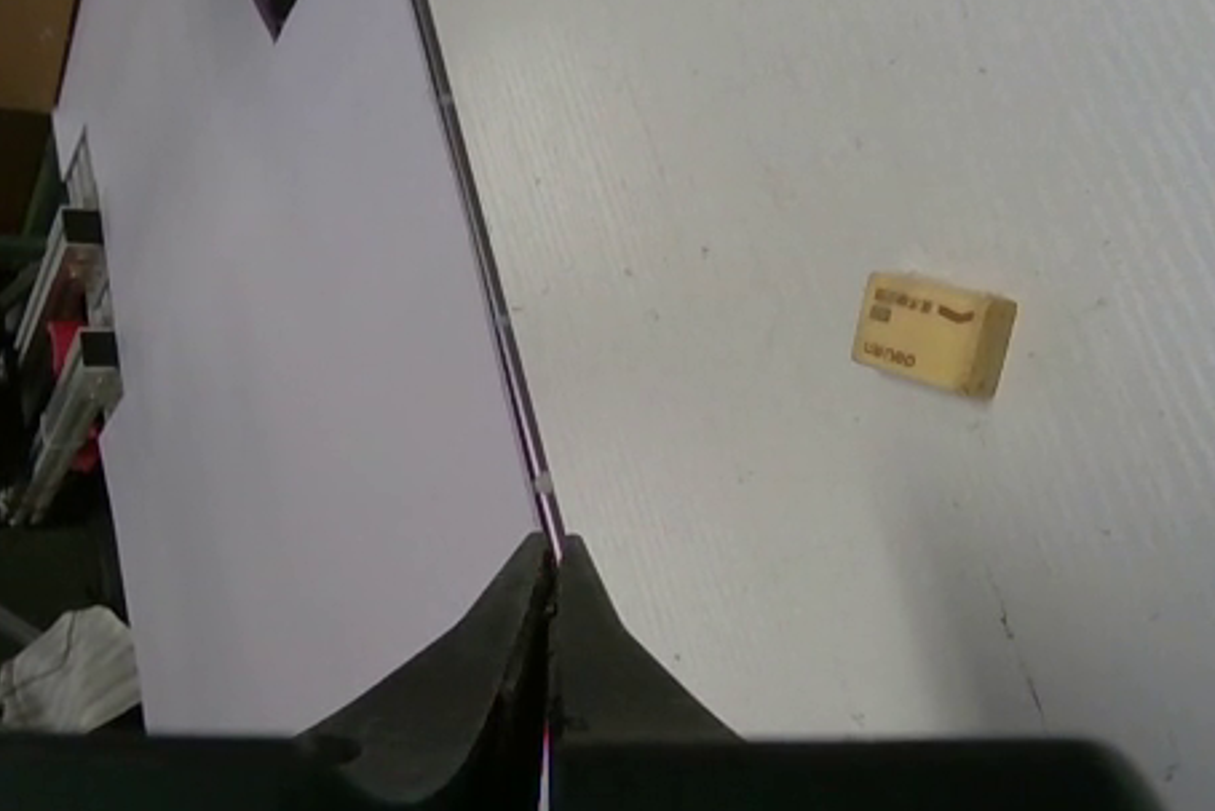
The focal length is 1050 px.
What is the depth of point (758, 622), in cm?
29.8
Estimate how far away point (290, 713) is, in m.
0.589
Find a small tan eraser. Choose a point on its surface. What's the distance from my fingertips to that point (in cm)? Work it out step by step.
Where the fingertips would meet: pixel (552, 561), depth: about 14.9 cm
Small tan eraser: pixel (932, 333), depth: about 23.5 cm
Forward = object depth - fingertip depth = 23.5 - 14.9 = 8.6 cm
Right of the fingertips: about 8.1 cm
Down from the fingertips: about -4.1 cm
Total distance = sqrt(forward^2 + right^2 + down^2) = sqrt(8.6^2 + 8.1^2 + (-4.1)^2) = 12.5 cm
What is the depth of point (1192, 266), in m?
0.202
